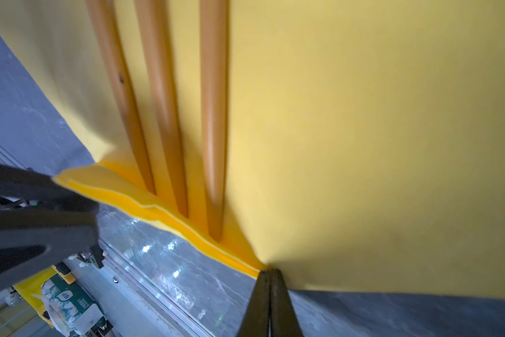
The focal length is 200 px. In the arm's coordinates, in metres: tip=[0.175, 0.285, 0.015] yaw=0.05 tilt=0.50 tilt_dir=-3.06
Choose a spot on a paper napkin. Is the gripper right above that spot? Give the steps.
Paper napkin: pixel (381, 136)
Spot straight below the gripper: (269, 278)
Error right in the image ≈ 0.032 m
Error up in the image ≈ 0.072 m
Image right, in the arm's axes = (cos(yaw), sin(yaw)) = (cos(0.05), sin(0.05)) = (0.999, 0.050)
Image up, in the arm's axes = (-sin(yaw), cos(yaw)) = (-0.050, 0.999)
Move = error right × image right + error up × image up = 0.032 × (0.999, 0.050) + 0.072 × (-0.050, 0.999) = (0.028, 0.074) m
Goal = tip + move = (0.175, 0.285) + (0.028, 0.074) = (0.203, 0.359) m
Distance to move = √(0.028² + 0.074²) = 0.079 m
Lined up (within 0.02 m)? 0.079 ≥ 0.02, so no
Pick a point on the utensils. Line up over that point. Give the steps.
Utensils: pixel (213, 122)
Spot straight below the gripper: (269, 278)
Error right in the image ≈ -0.020 m
Error up in the image ≈ 0.070 m
Image right, in the arm's axes = (cos(yaw), sin(yaw)) = (cos(0.05), sin(0.05)) = (0.999, 0.050)
Image up, in the arm's axes = (-sin(yaw), cos(yaw)) = (-0.050, 0.999)
Move = error right × image right + error up × image up = -0.020 × (0.999, 0.050) + 0.070 × (-0.050, 0.999) = (-0.023, 0.069) m
Goal = tip + move = (0.175, 0.285) + (-0.023, 0.069) = (0.152, 0.354) m
Distance to move = √((-0.023)² + 0.069²) = 0.073 m
Already lined up (within 0.02 m)? 0.073 ≥ 0.02, so no
